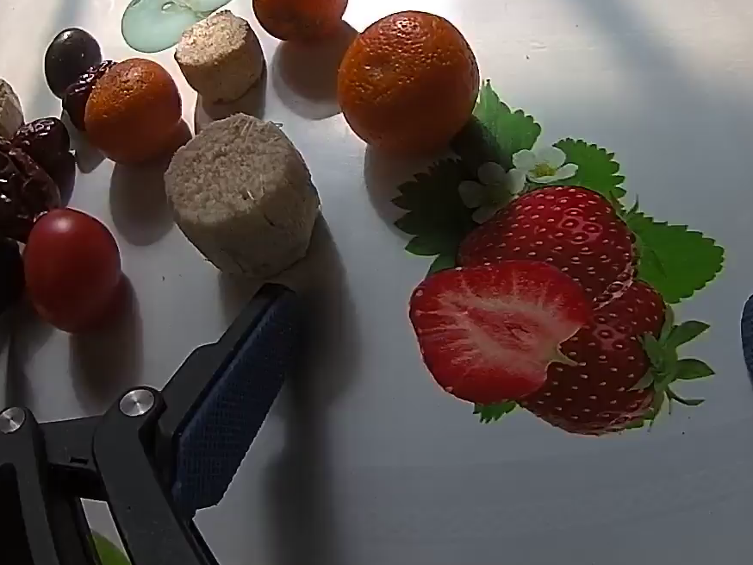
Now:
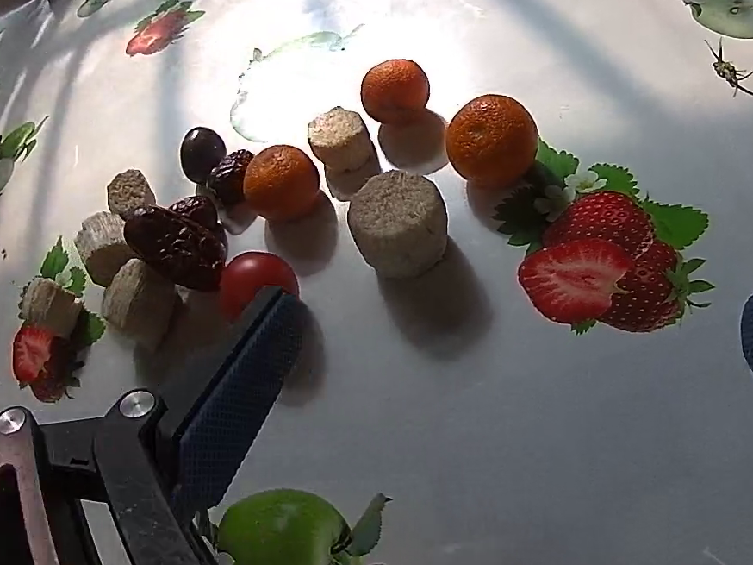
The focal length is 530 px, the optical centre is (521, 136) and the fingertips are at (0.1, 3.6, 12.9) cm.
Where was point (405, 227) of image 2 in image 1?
[231, 212]
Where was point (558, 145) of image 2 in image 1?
[514, 100]
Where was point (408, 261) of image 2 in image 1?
[238, 261]
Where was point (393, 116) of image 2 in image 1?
[287, 28]
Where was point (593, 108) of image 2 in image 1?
[579, 50]
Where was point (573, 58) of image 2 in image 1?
out of view
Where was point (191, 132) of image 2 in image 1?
[62, 34]
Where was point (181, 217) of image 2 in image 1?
[10, 149]
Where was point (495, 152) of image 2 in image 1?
[400, 101]
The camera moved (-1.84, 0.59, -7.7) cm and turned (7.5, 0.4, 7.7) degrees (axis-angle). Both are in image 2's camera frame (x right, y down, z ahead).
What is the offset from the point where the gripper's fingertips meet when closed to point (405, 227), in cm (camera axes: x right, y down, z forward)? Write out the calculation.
In image 1: (231, 212)
Lens distortion: too large to triangulate
Estimated depth ≈ 16.8 cm
Right of the camera = (x - centre x) × depth / focal length = (405 - 521) × 16.8 / 530 = -3.7 cm
Down from the camera = (y - centre y) × depth / focal length = (227 - 136) × 16.8 / 530 = 2.9 cm
Offset = (right, down, depth) - fingertips = (-3.7, 2.9, 16.8) - (0.1, 3.6, 12.9) = (-3.8, -0.7, 3.9) cm
Would closing now pinch that exact spot? no
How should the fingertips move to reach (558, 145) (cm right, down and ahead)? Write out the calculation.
In image 1: (514, 100)
Lens distortion: small
Without the rotation = (514, 100) rotated by (-7.5, -0.4, -7.7) degrees = (510, 171)
Parallax in x = 510 - 558 = -48 px
Pixels from centre = 510 - 521 = -11 px
Depth = (focal length × move right - pixels from centre × move ahead) / parallax = (530 × (-1.84) - (-11) × (-7.7)) / (-48) = (-975.2 - 84.7) / (-48) = -1059.9 / (-48) = 22.1 cm
Right of the camera = (x - centre x) × depth / focal length = (558 - 521) × 22.1 / 530 = 1.5 cm
Down from the camera = (y - centre y) × depth / focal length = (145 - 136) × 22.1 / 530 = 0.4 cm
Offset = (right, down, depth) - fingertips = (1.5, 0.4, 22.1) - (0.1, 3.6, 12.9) = (1.4, -3.2, 9.2) cm
Would closing now pinch that exact spot? no
